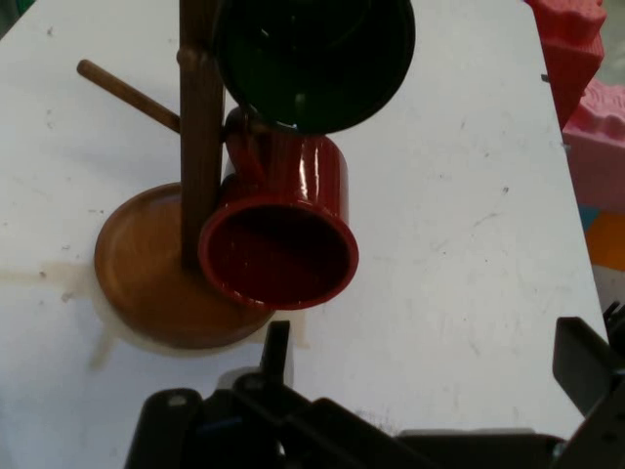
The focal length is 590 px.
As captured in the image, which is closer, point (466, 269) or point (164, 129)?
point (466, 269)

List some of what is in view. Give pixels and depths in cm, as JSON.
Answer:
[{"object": "red mug", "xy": [282, 239], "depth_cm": 43.9}]

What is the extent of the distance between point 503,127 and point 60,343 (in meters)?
0.476

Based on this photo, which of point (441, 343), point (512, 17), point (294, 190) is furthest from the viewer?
point (512, 17)

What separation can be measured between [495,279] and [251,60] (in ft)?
0.961

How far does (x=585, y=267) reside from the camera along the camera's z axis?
1.691ft

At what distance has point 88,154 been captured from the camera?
0.524m

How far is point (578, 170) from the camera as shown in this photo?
3.608 ft

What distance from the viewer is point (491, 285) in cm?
48.8

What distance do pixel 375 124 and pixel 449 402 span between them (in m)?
0.302

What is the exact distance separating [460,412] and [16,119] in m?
0.453

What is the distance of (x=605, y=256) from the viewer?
1.251 metres

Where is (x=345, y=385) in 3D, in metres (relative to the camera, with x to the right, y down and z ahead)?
(0.022, 0.105, 0.411)

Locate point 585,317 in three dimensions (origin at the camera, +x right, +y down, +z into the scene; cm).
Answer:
(21.9, 6.7, 47.9)

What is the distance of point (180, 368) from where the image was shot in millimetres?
402

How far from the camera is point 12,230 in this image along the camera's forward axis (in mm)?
460

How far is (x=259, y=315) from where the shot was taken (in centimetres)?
41.8

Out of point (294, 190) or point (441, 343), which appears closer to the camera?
point (294, 190)
